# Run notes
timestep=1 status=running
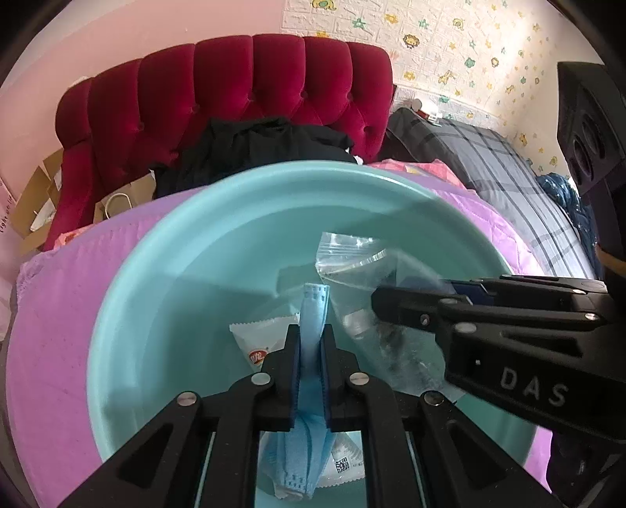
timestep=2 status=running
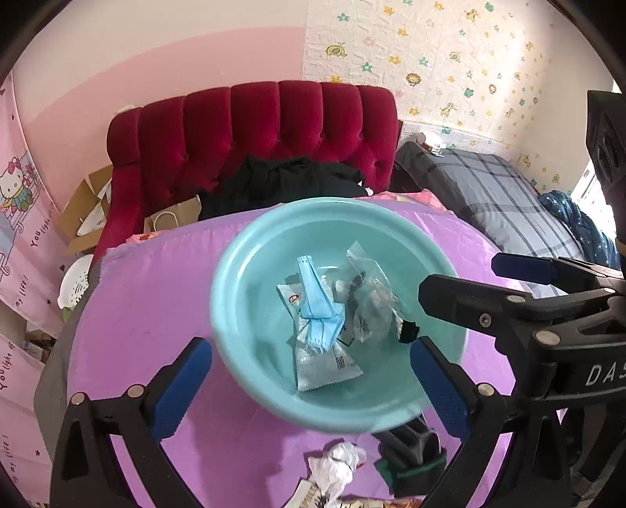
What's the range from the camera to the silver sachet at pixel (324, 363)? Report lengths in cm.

24.9 centimetres

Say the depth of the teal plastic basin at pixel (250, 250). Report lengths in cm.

26.8 centimetres

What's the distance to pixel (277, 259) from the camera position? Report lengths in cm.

30.6 centimetres

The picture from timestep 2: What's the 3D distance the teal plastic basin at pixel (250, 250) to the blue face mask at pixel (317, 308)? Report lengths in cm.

9.9 centimetres

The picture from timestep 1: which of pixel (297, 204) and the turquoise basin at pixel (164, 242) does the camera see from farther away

pixel (297, 204)

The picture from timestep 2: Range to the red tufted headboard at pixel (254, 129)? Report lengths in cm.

77.8 centimetres

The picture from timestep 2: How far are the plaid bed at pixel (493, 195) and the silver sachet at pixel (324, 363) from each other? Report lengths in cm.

129.4 centimetres

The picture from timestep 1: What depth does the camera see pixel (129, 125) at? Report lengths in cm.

48.7 centimetres

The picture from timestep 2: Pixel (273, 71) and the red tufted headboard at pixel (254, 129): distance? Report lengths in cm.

29.0 centimetres

